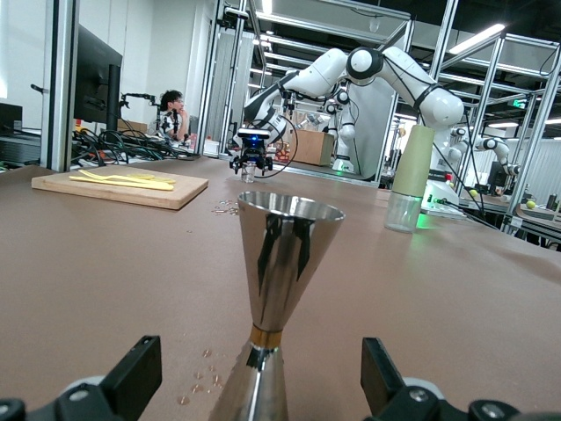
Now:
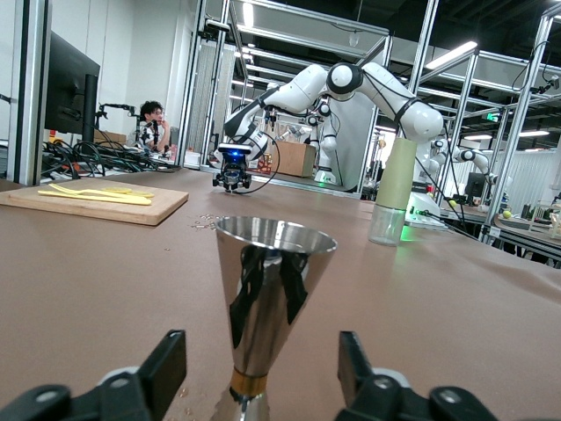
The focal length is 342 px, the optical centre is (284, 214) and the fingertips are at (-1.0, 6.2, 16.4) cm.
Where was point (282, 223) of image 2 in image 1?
[296, 199]
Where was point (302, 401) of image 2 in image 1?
[315, 365]
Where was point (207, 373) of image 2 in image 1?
[228, 339]
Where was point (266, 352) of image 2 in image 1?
[281, 308]
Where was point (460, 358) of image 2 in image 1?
[468, 337]
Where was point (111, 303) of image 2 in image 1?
[139, 277]
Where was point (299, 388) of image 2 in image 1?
[313, 355]
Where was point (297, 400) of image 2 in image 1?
[311, 364]
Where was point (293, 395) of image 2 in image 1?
[307, 360]
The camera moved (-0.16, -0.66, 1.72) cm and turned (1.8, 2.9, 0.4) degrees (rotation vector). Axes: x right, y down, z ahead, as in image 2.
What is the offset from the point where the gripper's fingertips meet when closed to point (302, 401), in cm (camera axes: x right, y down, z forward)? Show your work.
Same point in image 1: (315, 365)
Lens distortion: small
With the camera's turn undone = (315, 365) rotated by (-1.8, -2.9, -0.4) degrees = (299, 377)
Disparity in y = 377 - 401 = -24 px
Pixels from centre = 377 - 214 = 163 px
Depth = (focal length · move down - pixels from centre · move ahead) / disparity = (342 · (-0.66) - 163 · 1.72) / (-24) = (-225.72 - 280.36) / (-24) = -506.08 / (-24) = 21.1 cm
Right of the camera = (x - centre x) · depth / focal length = (302 - 284) · 21.1 / 342 = 1.1 cm
Down from the camera = (y - centre y) · depth / focal length = (401 - 214) · 21.1 / 342 = 11.5 cm
Offset = (right, down, depth) - fingertips = (1.1, 11.5, 21.1) - (-1.0, 6.2, 16.4) = (2.1, 5.3, 4.7) cm
If I closed now, would that point be between the fingertips? no
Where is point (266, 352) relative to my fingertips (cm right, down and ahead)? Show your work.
Same point in image 1: (281, 308)
Lens distortion: small
With the camera's turn undone = (281, 308) rotated by (-1.8, -2.9, -0.4) degrees = (264, 320)
Disparity in y = 320 - 352 = -32 px
Pixels from centre = 320 - 214 = 106 px
Depth = (focal length · move down - pixels from centre · move ahead) / disparity = (342 · (-0.66) - 106 · 1.72) / (-32) = (-225.72 - 182.32) / (-32) = -408.04 / (-32) = 12.8 cm
Right of the camera = (x - centre x) · depth / focal length = (266 - 284) · 12.8 / 342 = -0.7 cm
Down from the camera = (y - centre y) · depth / focal length = (352 - 214) · 12.8 / 342 = 5.2 cm
Offset = (right, down, depth) - fingertips = (-0.7, 5.2, 12.8) - (-1.0, 6.2, 16.4) = (0.3, -1.0, -3.6) cm
If I closed now, would that point be between the fingertips? maybe
